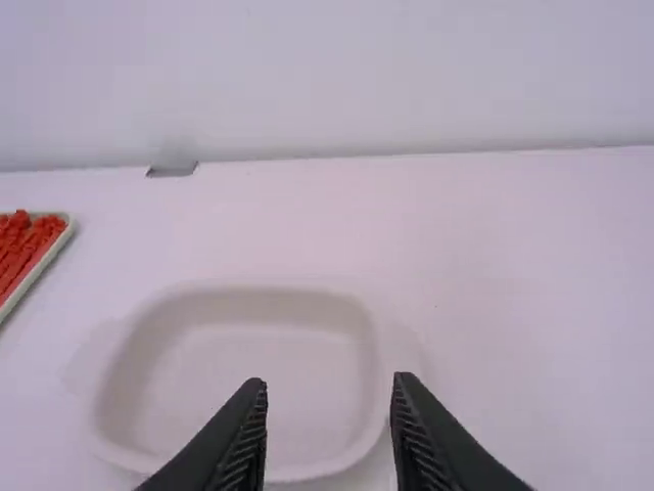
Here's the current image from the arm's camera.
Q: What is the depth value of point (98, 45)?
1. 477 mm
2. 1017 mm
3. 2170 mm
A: 1
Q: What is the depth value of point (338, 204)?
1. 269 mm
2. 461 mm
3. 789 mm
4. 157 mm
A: 2
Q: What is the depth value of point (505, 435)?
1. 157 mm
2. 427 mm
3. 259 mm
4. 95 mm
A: 3
